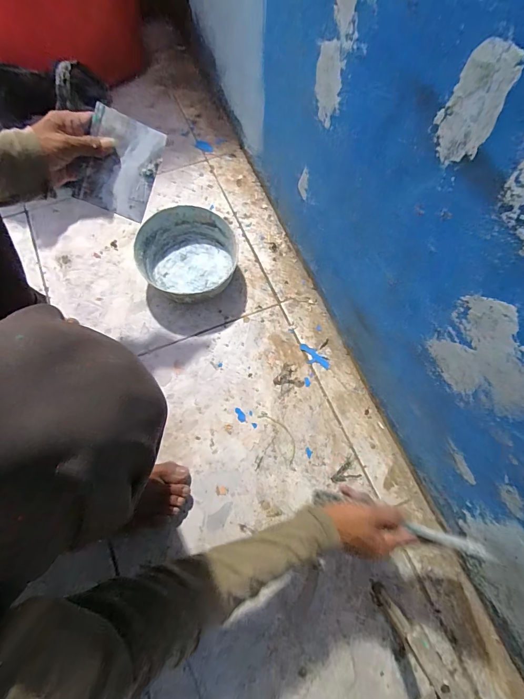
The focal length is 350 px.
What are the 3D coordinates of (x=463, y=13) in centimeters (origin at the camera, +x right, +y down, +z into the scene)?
(14.5, -24.1, 24.8)

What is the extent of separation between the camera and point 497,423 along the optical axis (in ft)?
1.160

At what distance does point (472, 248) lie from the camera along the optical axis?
1.010ft

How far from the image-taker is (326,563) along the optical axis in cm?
51.6

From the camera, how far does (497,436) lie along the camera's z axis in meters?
0.361

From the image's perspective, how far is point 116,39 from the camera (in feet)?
2.741

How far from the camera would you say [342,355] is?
25.01 inches

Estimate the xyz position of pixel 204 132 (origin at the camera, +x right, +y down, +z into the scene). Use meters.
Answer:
(-0.141, -0.534, 0.855)

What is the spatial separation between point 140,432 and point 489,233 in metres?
0.308

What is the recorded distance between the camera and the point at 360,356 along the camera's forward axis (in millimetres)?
612

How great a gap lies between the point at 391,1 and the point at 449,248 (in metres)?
0.219

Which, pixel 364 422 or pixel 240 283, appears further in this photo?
pixel 240 283

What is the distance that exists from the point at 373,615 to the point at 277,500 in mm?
201

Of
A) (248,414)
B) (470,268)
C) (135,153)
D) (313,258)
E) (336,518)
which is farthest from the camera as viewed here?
(313,258)

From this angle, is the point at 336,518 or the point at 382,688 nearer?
the point at 336,518

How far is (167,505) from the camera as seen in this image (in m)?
0.515

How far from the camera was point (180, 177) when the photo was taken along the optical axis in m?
0.791

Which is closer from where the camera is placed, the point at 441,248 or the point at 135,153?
the point at 441,248

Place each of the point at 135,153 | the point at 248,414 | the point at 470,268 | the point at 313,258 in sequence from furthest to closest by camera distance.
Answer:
the point at 313,258
the point at 248,414
the point at 135,153
the point at 470,268

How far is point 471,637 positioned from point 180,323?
26.09 inches

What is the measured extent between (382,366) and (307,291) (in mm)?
219

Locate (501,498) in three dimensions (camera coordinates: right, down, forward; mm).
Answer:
(270, 168, 391)

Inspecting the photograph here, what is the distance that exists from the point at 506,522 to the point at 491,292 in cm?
27.4
